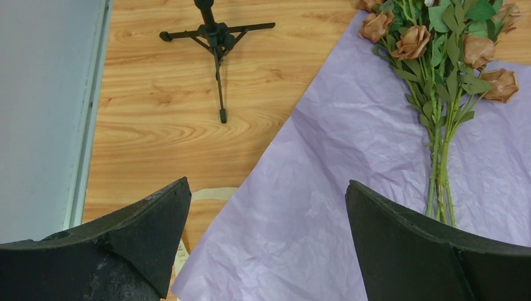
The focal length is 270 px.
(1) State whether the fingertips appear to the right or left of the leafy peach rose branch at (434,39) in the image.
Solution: left
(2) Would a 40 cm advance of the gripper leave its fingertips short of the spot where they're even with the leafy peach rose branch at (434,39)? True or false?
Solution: false
